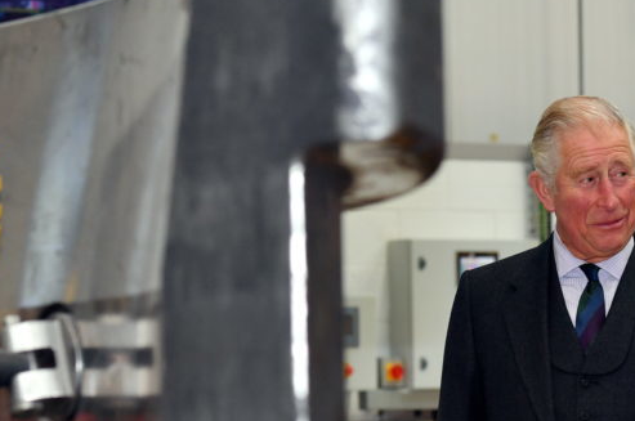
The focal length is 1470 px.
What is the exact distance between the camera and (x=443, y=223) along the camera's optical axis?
5.49 metres

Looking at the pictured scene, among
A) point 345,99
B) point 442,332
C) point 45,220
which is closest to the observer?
point 345,99

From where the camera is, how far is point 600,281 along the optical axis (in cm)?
233

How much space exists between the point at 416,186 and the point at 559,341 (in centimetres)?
152

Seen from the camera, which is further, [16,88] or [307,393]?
[16,88]

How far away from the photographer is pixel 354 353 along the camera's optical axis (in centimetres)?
522

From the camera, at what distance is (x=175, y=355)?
75 centimetres

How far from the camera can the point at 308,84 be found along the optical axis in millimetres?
714

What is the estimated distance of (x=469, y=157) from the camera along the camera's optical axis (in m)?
5.54

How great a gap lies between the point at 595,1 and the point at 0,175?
5.38 m

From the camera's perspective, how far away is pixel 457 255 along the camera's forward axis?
5.26 meters

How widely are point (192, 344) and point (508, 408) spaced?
1.53m

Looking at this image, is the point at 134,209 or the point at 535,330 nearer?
the point at 134,209

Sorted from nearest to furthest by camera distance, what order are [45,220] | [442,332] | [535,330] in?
[45,220], [535,330], [442,332]

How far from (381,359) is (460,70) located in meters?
1.28

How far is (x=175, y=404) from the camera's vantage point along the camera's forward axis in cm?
75

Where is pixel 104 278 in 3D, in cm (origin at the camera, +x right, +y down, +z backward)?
(-12, 4, -82)

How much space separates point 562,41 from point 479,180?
0.84m

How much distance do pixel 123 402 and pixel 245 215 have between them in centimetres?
14

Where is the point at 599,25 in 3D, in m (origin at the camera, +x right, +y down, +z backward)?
(1.16, -0.77, -6.04)

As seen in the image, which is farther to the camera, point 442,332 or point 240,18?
point 442,332

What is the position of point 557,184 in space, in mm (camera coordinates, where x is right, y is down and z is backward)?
(393, -42, -2400)

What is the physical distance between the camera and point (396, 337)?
17.7 feet
